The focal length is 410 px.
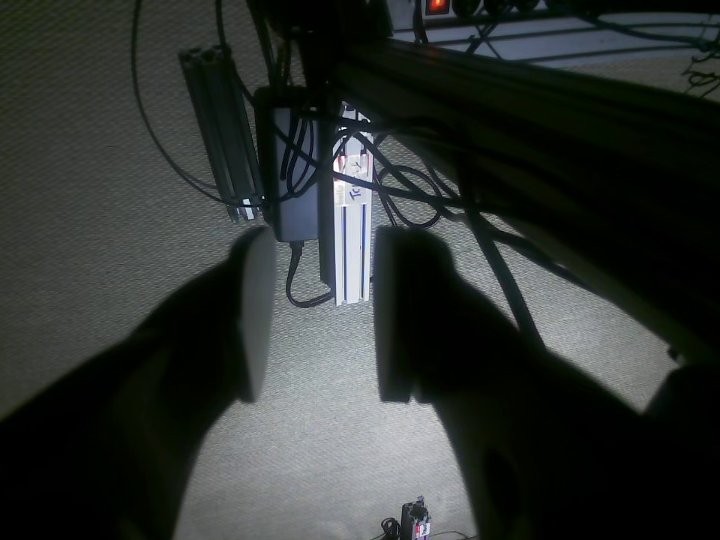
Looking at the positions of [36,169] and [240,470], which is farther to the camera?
[240,470]

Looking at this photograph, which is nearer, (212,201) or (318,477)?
(212,201)

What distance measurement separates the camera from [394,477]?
44.65 inches

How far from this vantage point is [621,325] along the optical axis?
1.05 meters

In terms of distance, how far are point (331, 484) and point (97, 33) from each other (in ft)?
3.56

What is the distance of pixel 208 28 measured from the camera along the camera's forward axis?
1.726 ft

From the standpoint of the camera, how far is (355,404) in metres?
0.95

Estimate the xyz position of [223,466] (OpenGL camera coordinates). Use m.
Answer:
(-0.330, -0.475, -0.961)

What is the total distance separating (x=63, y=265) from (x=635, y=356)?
134.0cm

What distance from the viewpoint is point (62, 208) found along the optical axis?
0.58 m

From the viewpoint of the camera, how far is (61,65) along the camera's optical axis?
504 mm

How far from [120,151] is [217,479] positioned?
80.6cm

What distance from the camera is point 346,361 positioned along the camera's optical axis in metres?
0.88

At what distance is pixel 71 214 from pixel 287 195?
1.097 ft

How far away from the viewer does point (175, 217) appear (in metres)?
0.63

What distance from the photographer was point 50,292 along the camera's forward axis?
0.64 metres

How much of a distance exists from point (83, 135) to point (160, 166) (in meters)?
0.10

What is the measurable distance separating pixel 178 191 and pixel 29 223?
226mm

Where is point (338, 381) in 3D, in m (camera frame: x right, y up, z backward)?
(-0.049, -0.248, -0.904)

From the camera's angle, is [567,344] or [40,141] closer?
[40,141]

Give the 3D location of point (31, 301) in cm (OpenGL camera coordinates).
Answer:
(-54.6, -5.2, -64.2)
